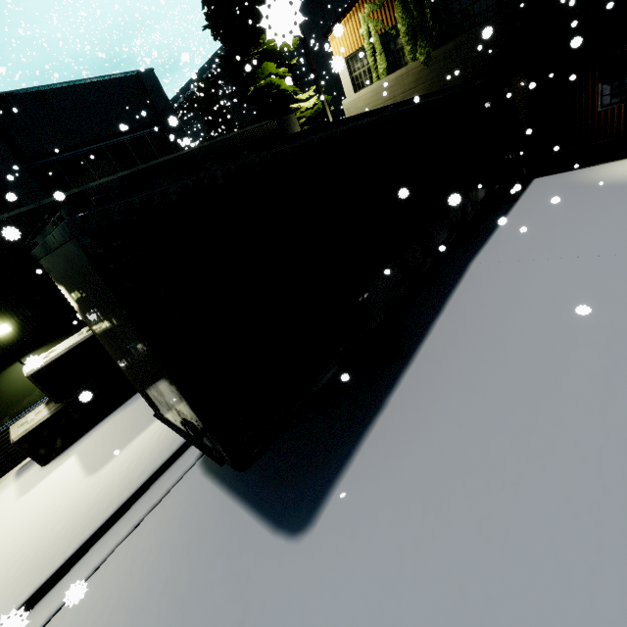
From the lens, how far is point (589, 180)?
10289mm

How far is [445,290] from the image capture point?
724cm

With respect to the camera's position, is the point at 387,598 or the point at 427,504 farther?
the point at 427,504

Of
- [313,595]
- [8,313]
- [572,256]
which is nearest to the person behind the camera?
[313,595]

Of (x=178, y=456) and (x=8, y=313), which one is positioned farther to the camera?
(x=8, y=313)

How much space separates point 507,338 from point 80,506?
801cm

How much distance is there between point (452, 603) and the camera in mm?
2895

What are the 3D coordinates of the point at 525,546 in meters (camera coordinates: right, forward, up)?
(2.05, 3.02, -2.24)

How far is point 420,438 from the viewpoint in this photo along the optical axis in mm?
4387

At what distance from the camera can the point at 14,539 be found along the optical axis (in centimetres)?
554

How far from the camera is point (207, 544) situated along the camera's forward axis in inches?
170

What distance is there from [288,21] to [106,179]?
969 cm

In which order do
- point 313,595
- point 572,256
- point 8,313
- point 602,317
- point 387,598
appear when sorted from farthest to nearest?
point 8,313, point 572,256, point 602,317, point 313,595, point 387,598

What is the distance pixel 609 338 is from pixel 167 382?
592cm

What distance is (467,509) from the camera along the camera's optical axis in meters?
3.46

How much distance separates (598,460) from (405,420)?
2158 mm

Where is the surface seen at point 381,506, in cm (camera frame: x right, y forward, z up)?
(83, 383, -236)

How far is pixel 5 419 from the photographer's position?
7.56 metres

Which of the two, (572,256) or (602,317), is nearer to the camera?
(602,317)

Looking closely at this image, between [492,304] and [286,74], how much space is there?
15.6 meters

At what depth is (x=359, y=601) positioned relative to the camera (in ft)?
10.4

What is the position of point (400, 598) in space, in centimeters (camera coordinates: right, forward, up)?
(85, 307, -279)

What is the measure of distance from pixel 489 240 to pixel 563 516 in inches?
288
